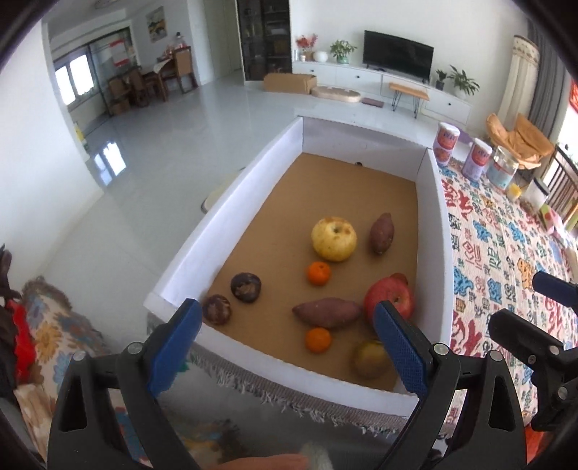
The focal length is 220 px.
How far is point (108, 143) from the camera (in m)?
2.10
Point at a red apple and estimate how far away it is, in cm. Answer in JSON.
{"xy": [392, 289], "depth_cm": 24.5}
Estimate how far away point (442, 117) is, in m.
1.91
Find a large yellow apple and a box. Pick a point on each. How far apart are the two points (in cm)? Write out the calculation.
Large yellow apple: pixel (334, 237), depth ≈ 30.3 cm
Box: pixel (302, 84), depth ≈ 220.9 cm
Gap in the image plane ≈ 186.7 cm
Depth gap = 220.9 - 30.3 = 190.6 cm
Distance = √(gap in the image plane² + depth gap²) = √(186.7² + 190.6²) = 266.8 cm
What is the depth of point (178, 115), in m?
2.25
